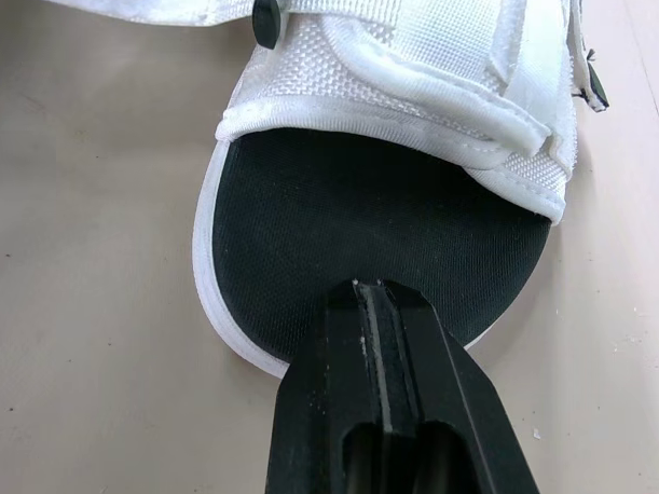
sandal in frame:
Yes
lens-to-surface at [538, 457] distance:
114 mm
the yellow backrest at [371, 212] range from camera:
Can't see any yellow backrest
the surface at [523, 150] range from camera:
100 mm
